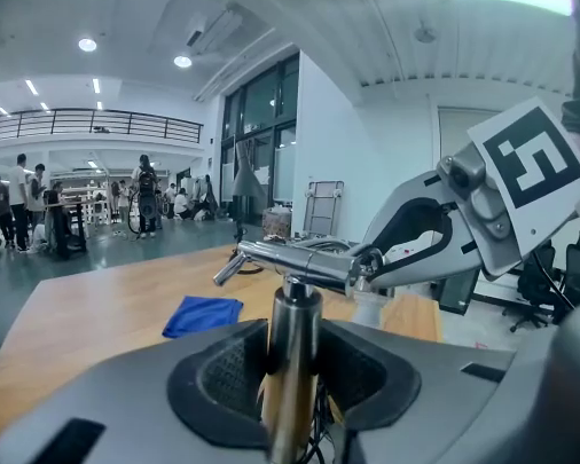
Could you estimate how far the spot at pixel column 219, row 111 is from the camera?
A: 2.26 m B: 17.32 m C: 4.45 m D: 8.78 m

C

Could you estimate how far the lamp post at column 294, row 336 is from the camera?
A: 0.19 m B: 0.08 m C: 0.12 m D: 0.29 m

B

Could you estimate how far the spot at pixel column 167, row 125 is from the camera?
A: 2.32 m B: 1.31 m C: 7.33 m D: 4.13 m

D

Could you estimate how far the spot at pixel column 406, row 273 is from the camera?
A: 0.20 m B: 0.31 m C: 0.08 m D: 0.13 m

D

